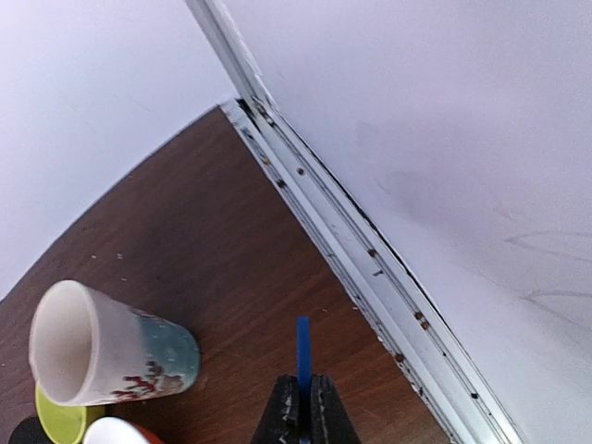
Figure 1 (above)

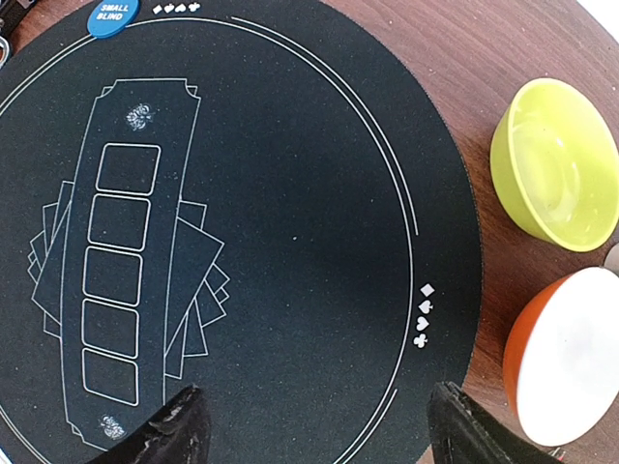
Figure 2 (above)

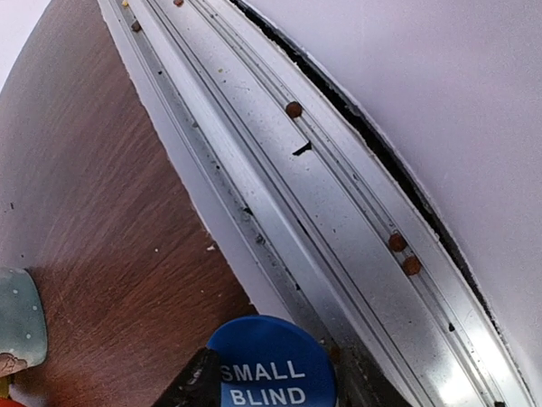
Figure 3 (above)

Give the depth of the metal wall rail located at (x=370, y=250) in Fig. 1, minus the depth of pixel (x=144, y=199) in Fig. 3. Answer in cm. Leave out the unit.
20.6
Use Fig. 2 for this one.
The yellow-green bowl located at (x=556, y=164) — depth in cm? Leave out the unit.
19.9
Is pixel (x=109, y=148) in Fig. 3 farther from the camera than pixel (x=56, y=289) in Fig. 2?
no
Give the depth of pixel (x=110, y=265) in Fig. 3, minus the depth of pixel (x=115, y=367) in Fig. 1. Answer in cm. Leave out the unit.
-3.8
